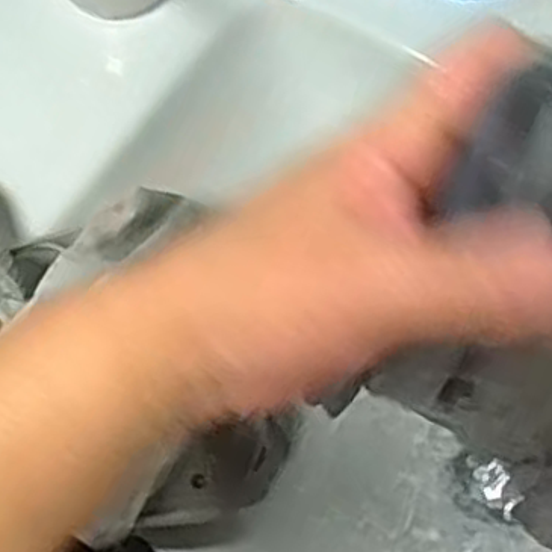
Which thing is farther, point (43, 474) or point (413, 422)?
point (413, 422)

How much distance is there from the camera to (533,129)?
237mm

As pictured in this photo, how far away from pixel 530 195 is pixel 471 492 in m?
0.394

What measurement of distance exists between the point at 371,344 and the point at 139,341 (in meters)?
0.066

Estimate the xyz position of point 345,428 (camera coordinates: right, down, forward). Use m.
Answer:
(0.046, 0.100, 0.637)

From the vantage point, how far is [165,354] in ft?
0.849

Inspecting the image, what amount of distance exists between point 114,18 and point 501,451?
36.0cm

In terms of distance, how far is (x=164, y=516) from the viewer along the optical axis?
54.5 centimetres

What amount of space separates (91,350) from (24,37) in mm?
410

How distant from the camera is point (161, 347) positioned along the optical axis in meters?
0.259

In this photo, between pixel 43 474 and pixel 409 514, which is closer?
pixel 43 474

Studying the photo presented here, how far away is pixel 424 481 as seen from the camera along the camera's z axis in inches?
24.26

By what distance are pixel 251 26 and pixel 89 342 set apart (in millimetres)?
399

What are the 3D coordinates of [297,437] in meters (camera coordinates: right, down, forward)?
(0.014, 0.106, 0.638)

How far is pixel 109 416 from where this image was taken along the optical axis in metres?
0.263

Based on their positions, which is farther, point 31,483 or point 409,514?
point 409,514

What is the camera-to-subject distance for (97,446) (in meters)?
0.265

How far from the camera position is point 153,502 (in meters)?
0.548

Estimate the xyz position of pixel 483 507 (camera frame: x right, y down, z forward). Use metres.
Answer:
(0.128, 0.142, 0.597)

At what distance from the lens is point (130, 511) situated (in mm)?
478

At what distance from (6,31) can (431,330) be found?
0.477 m
